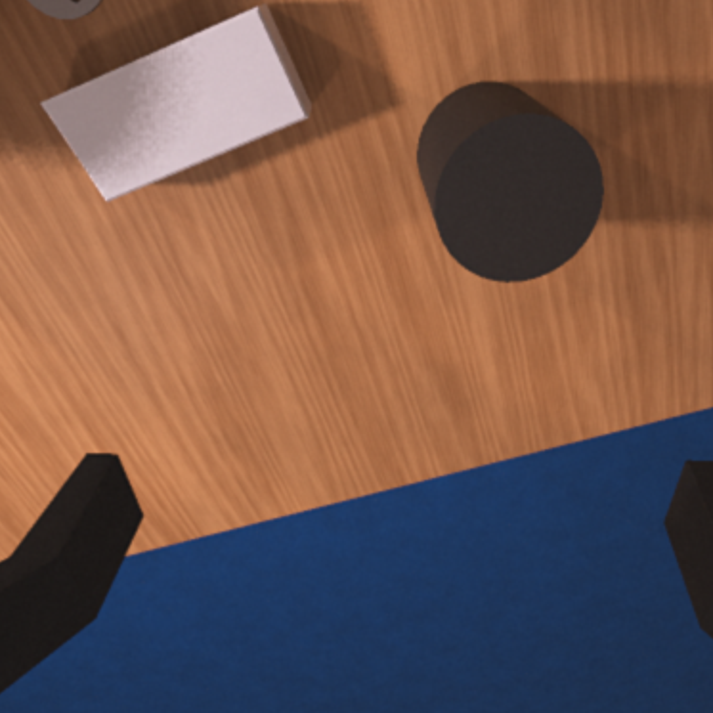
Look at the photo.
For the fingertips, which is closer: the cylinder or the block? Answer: the cylinder
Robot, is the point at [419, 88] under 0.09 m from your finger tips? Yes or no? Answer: no
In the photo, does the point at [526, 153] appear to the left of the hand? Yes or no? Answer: no
